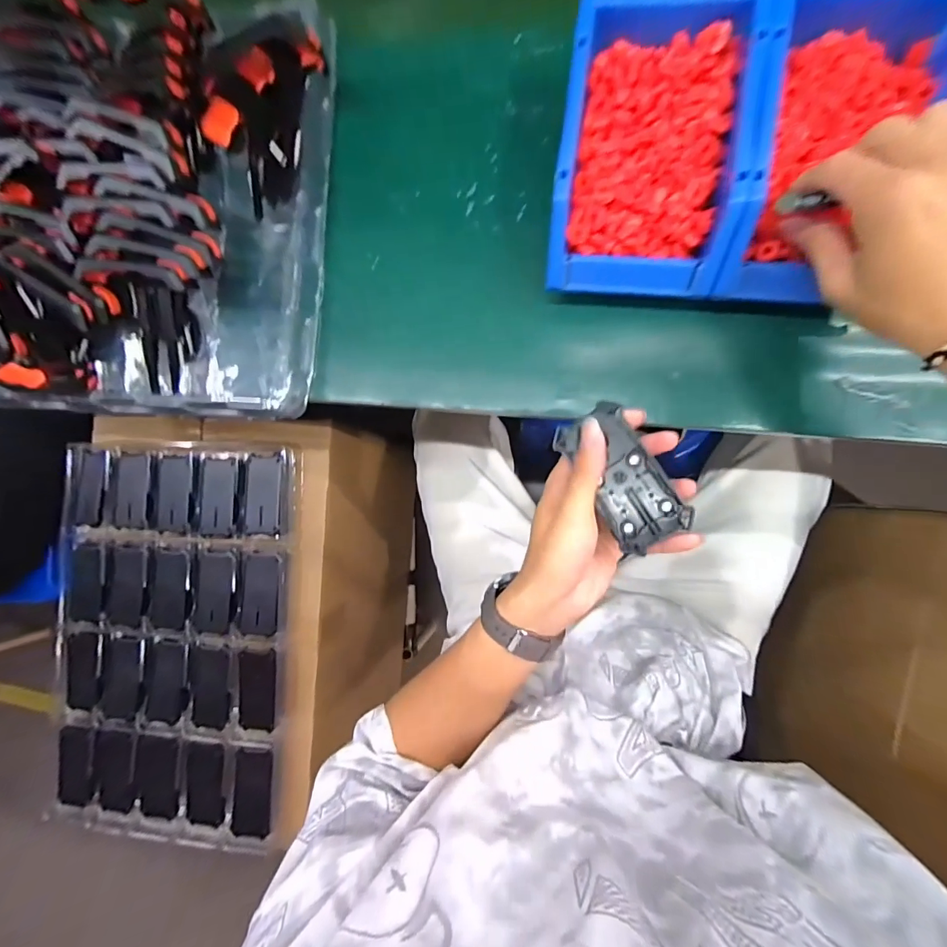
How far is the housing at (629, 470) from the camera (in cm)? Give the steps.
Edges: (585, 419), (664, 542)
Physical size ~ 10.3 cm
Size in pixels = sqrt((664 - 585)**2 + (542 - 419)**2) = 146 px
Focal length ~ 420 px
Depth = focal length * physical size / size in pixels = 420 * 10.3 / 146 = 29.6 cm
